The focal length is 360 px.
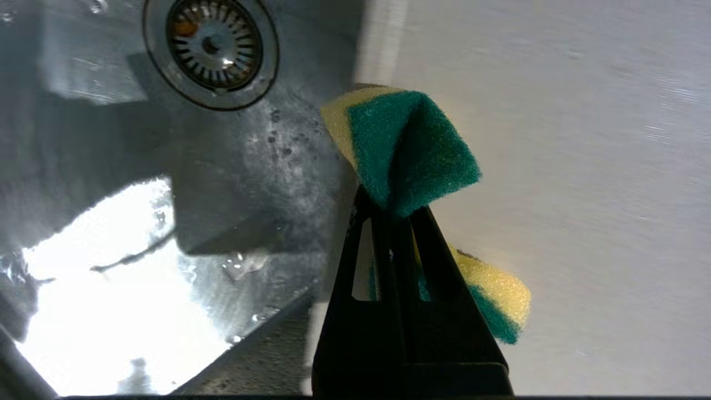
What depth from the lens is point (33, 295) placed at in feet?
0.830

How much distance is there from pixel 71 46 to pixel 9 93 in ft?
0.168

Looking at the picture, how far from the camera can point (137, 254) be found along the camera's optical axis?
0.294 meters

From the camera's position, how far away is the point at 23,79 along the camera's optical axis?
0.797 feet

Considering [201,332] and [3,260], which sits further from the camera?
[201,332]

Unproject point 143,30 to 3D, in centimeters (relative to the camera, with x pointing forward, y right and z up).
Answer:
(28.6, -17.0, 14.0)

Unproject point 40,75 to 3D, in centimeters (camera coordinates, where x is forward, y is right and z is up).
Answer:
(24.8, -22.0, 9.0)

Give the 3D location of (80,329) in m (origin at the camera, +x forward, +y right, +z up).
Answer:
(0.272, -0.210, -0.095)

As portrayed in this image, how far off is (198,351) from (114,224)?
0.453 ft

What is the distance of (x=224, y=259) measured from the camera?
342 millimetres

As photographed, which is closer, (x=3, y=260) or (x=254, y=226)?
(x=3, y=260)

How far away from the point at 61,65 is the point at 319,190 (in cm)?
24.1

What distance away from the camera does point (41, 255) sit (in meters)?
0.254

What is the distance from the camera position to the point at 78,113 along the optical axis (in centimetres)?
26.4

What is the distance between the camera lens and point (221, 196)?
0.337 m

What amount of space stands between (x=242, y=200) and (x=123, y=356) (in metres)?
0.162

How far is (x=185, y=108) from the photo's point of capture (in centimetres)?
31.1

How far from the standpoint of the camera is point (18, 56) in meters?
0.240

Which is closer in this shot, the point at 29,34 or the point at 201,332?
the point at 29,34

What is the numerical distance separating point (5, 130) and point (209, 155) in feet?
0.441

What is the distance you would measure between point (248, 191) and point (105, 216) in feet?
0.389
